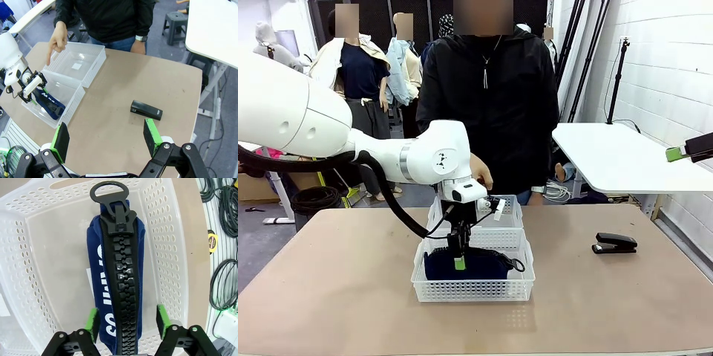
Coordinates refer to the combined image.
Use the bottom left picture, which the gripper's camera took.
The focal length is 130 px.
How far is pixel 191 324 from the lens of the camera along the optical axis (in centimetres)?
26.1

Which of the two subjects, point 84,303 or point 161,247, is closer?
point 161,247

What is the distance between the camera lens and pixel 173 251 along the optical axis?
151 millimetres

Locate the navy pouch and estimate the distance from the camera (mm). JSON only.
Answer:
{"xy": [115, 270], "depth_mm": 107}

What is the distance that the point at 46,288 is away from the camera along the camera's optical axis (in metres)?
0.192

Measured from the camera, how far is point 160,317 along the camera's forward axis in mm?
118

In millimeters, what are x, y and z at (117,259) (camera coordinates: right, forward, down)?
(-1, 106, -7)

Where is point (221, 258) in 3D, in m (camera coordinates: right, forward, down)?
(0.392, 0.404, -0.039)

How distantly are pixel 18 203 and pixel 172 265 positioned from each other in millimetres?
208

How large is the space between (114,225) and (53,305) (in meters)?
0.173

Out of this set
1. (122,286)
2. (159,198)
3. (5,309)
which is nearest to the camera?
(122,286)

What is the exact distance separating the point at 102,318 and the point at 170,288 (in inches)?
4.37

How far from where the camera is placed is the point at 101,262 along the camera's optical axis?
0.556 feet

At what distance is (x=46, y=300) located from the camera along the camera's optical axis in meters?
0.194

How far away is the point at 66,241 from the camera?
0.181m

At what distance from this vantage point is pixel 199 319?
26.4 centimetres

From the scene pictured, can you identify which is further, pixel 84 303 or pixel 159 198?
pixel 84 303

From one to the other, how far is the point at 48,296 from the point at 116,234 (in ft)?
0.533
